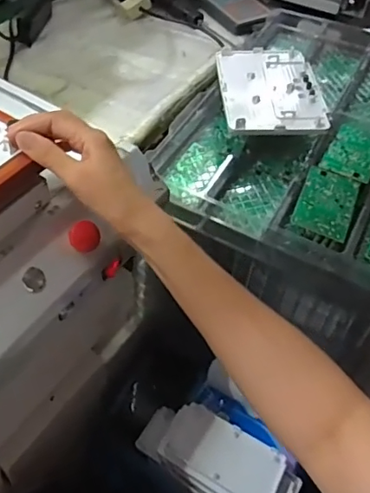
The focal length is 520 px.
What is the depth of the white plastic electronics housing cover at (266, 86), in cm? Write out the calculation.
Opposite edges: (220, 91), (322, 92)
Physical size ≈ 14.4 cm
Size in pixels = sqrt((322 - 220)^2 + (92 - 91)^2) = 102 px
Depth = focal length * physical size / size in pixels = 520 * 14.4 / 102 = 73.4 cm
